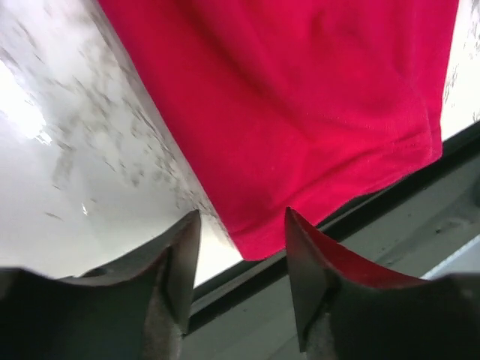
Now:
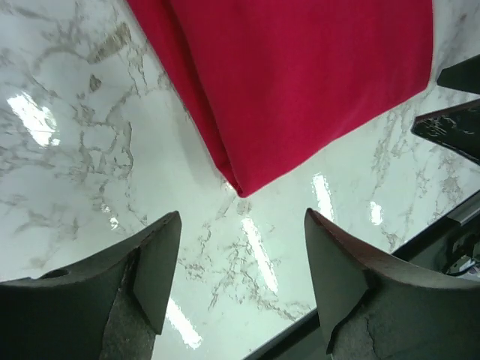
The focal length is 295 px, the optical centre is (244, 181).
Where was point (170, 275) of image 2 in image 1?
on the gripper
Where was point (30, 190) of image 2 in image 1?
out of view
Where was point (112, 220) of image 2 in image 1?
out of view
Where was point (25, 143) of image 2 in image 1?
out of view
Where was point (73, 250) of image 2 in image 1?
out of view
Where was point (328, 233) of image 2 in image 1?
on the gripper
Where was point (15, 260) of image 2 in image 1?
out of view
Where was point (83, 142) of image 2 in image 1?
out of view
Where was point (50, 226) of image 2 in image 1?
out of view
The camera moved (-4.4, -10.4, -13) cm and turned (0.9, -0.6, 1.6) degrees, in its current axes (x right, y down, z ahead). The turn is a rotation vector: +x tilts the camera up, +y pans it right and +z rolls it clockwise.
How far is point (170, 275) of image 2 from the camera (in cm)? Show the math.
Match in image 1: it moves with the camera, so can't triangulate
Depth ~ 13.2 cm
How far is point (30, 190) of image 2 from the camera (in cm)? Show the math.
Match in image 1: out of view, so can't triangulate
Depth ~ 15.5 cm
